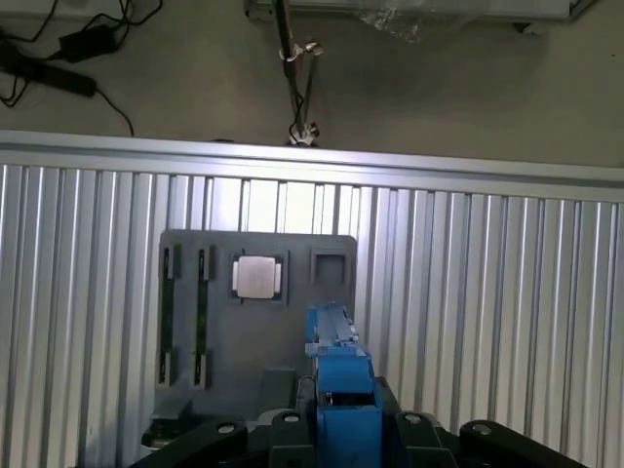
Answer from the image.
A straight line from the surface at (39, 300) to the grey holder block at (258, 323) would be 238 mm long.
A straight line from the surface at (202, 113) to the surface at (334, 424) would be 1279 mm long.
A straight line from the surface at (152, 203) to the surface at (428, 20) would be 1096 mm long.
